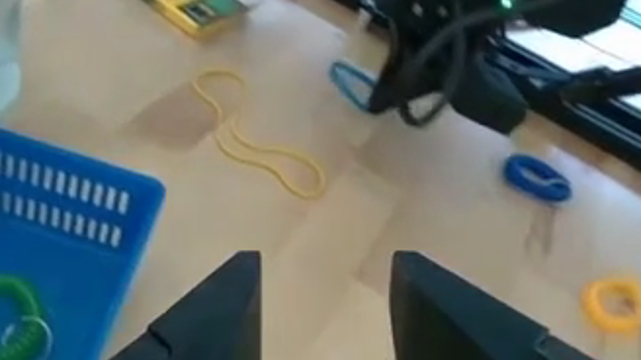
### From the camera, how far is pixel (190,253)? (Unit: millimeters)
Estimated at 377 mm.

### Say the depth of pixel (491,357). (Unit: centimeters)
Pixel (491,357) sits about 7.1 cm away.

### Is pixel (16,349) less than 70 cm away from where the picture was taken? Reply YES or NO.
YES.

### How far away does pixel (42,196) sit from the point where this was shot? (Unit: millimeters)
It's roughly 335 mm from the lens.

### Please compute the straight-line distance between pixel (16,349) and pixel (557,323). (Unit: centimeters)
Close to 33.9 cm.

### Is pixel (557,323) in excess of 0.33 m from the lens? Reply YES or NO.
YES.

